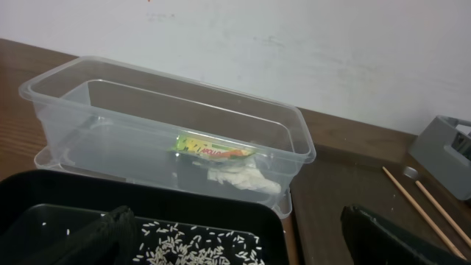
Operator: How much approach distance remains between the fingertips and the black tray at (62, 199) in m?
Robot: 0.118
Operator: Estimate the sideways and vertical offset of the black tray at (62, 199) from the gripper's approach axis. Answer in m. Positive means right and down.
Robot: (-0.180, 0.097)
